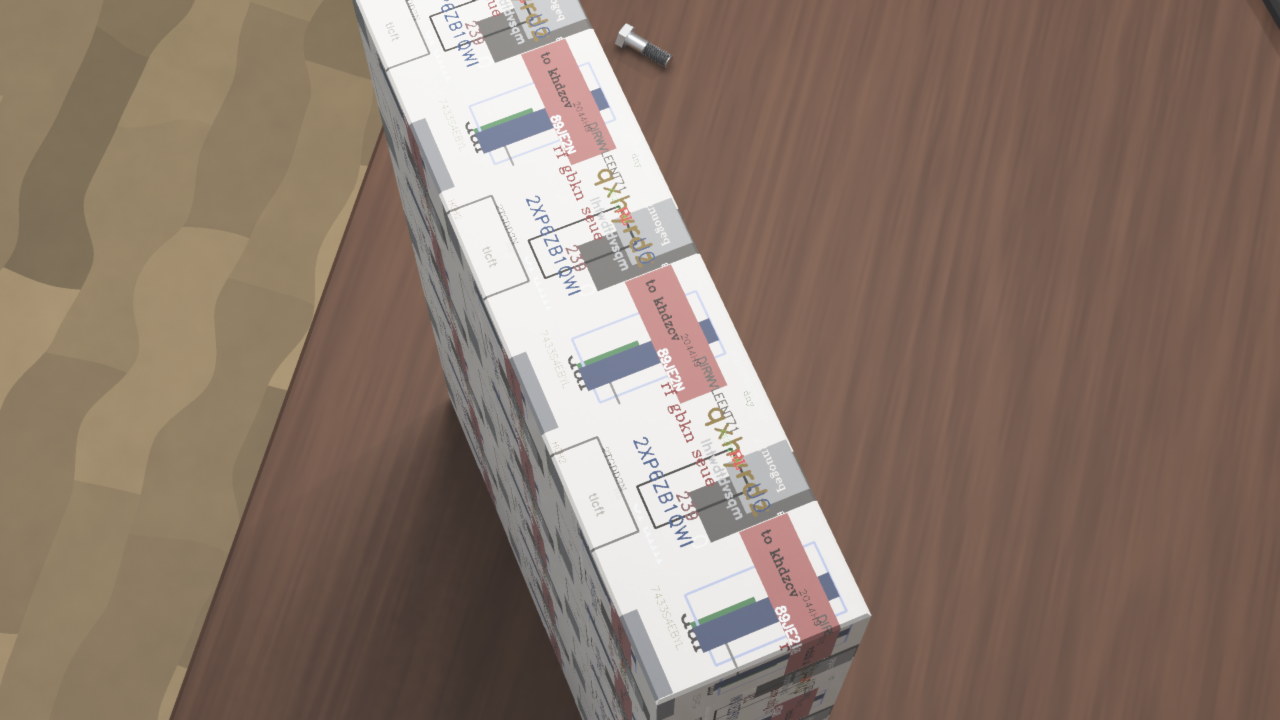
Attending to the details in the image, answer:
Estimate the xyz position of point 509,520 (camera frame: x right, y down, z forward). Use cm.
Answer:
(-4.5, 5.6, 70.1)

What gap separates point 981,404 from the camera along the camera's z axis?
2.541ft

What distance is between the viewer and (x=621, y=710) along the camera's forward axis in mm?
537

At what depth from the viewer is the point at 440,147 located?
1.591 feet

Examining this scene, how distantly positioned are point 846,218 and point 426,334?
0.566ft

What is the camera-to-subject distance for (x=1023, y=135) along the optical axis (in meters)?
0.82

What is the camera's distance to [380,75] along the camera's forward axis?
0.52 m

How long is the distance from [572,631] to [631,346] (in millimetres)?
163

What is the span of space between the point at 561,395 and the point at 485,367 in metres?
0.09

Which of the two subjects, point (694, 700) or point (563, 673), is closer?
point (694, 700)

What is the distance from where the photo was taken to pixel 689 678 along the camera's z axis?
0.44 meters

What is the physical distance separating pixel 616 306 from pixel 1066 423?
34.8 centimetres

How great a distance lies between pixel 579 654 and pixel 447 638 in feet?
0.45

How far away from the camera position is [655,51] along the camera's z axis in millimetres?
824

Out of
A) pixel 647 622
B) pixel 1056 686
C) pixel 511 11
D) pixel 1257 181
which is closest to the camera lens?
pixel 647 622

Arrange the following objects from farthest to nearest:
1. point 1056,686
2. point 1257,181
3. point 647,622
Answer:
point 1257,181
point 1056,686
point 647,622

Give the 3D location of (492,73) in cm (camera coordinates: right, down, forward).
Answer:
(-3.6, -7.0, 49.3)

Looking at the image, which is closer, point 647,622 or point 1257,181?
point 647,622

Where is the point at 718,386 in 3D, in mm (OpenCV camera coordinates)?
(18, 6, 462)

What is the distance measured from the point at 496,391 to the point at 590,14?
33.7 cm

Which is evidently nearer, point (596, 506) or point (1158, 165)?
point (596, 506)

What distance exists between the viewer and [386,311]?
0.79m

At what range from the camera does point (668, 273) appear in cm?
47.3
